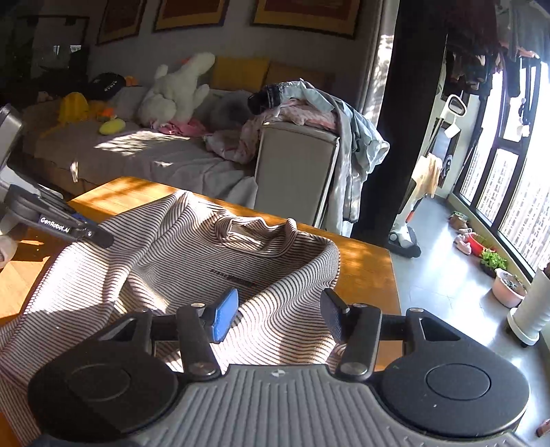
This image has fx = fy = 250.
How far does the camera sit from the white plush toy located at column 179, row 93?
128.3 centimeters
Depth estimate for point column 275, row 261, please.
32.8 centimeters
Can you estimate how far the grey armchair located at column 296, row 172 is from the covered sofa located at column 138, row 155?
68.3 centimeters
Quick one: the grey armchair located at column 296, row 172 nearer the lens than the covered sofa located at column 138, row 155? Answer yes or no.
yes
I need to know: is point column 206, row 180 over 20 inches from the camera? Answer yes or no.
yes
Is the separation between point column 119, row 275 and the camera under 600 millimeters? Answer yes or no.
yes
